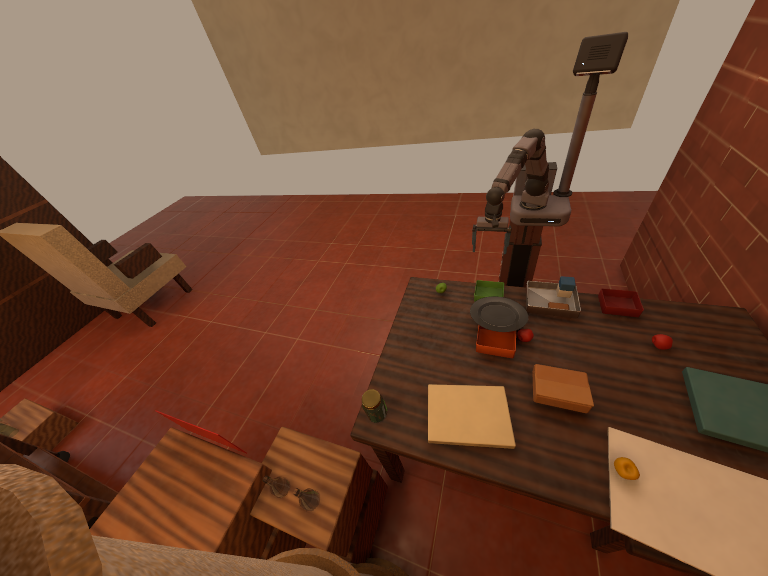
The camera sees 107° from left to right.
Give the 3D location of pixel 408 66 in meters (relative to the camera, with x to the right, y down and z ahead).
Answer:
(0.426, -3.856, 4.931)

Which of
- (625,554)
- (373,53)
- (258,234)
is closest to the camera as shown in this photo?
(625,554)

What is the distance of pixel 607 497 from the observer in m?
0.859

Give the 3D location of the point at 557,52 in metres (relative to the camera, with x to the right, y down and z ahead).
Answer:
(2.593, -3.520, 4.234)

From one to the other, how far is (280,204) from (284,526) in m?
4.572

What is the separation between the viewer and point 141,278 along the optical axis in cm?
287.9

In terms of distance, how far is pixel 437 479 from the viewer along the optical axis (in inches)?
63.75

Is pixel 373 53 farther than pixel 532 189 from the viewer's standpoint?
Yes

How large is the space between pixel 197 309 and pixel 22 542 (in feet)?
11.346

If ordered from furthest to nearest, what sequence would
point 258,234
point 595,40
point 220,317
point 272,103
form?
point 272,103
point 258,234
point 220,317
point 595,40

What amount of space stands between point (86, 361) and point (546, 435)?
3987 mm

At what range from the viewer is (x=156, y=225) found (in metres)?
5.041

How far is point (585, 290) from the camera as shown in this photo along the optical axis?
239.9cm

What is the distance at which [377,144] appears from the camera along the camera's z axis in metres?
6.049

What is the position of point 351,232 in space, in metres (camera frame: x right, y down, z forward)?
(-0.428, -0.730, 3.728)

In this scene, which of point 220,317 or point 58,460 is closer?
point 58,460

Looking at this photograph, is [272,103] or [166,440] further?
[272,103]

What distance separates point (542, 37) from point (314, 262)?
4.705 metres

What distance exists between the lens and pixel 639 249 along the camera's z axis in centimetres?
222.4

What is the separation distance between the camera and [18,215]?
2715 millimetres

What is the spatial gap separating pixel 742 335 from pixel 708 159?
1083mm

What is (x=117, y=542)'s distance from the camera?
0.944 feet

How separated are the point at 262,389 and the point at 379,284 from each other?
1405 mm
